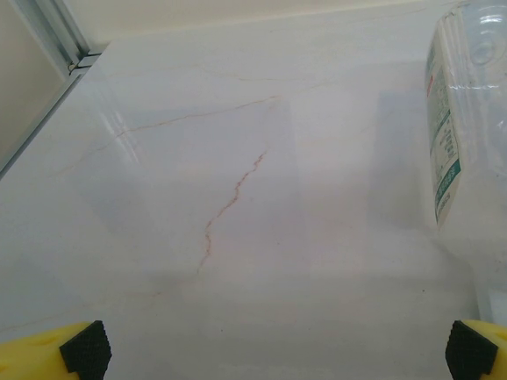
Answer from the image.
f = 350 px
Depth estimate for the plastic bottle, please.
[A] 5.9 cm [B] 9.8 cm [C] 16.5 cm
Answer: C
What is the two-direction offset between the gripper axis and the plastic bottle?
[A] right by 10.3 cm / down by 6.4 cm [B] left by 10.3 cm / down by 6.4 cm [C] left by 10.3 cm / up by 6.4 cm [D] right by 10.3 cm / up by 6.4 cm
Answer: D
